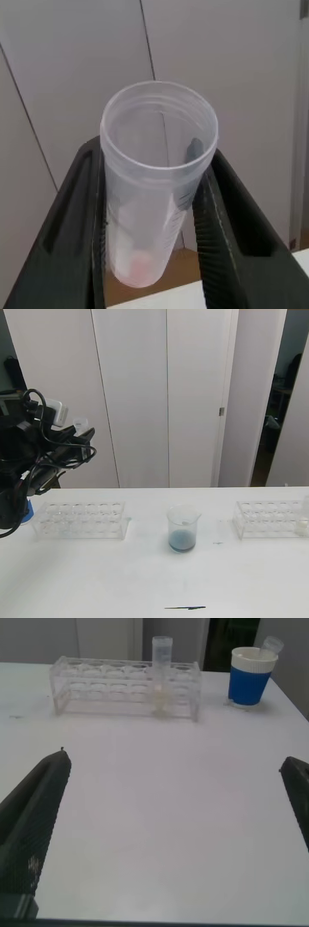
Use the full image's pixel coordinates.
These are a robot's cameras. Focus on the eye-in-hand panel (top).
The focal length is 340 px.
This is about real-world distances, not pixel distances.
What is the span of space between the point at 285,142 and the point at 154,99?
87.7 centimetres

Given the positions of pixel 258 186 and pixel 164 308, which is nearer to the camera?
pixel 164 308

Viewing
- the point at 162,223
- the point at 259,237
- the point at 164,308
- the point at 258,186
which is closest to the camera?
the point at 259,237

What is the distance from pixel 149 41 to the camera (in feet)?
3.177

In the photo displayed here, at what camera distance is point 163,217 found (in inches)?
4.36

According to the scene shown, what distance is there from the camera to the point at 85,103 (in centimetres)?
100.7

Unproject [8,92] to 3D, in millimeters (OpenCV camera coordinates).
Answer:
(-410, -175, 912)

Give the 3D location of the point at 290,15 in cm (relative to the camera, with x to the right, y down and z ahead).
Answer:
(29.1, -29.9, 77.2)

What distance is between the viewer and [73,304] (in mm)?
65

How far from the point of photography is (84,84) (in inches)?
38.49

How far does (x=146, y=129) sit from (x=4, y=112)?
3.019 ft

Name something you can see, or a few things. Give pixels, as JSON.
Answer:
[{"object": "clear test tube", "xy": [150, 185]}]

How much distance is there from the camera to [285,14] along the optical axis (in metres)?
0.775

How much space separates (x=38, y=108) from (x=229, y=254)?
97.5 cm

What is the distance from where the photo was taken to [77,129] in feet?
3.399

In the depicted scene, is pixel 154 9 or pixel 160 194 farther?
pixel 154 9

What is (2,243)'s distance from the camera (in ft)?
3.457

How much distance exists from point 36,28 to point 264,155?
709mm
